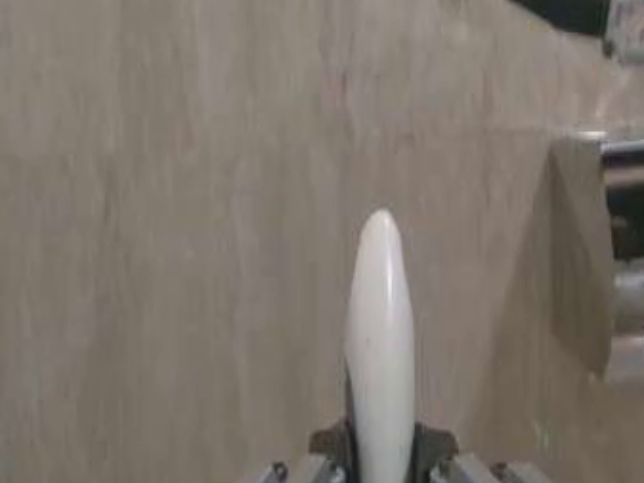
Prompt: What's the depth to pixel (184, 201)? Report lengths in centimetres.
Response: About 49.5 cm from the camera.

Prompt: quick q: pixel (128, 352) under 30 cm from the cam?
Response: no

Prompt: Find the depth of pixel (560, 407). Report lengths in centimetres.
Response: I'd say 50.7 cm.

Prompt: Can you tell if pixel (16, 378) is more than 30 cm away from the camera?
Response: yes

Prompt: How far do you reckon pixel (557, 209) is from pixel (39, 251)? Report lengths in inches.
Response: Around 16.2 in, point to point.

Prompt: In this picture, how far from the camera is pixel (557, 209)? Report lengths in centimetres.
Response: About 49.4 cm.

